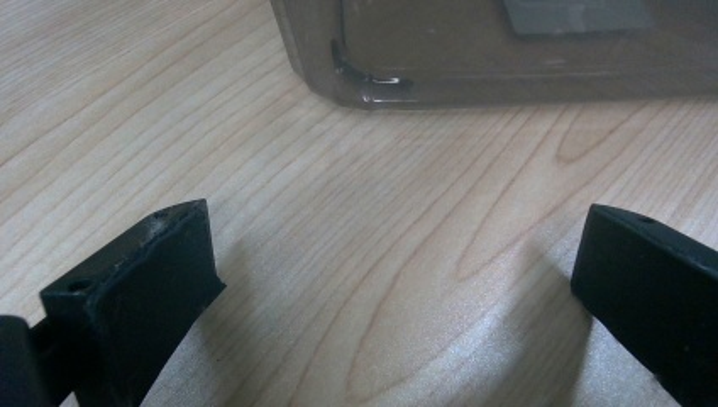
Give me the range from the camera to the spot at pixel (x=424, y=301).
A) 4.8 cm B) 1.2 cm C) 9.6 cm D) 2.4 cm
C) 9.6 cm
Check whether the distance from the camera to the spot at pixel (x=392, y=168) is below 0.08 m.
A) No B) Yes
A) No
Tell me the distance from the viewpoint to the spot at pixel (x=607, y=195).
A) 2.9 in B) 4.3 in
B) 4.3 in
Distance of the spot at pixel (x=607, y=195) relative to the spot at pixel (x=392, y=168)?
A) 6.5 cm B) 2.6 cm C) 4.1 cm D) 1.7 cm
A) 6.5 cm
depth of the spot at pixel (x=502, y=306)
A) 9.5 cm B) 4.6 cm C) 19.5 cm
A) 9.5 cm
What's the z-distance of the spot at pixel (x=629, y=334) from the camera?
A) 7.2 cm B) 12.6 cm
A) 7.2 cm
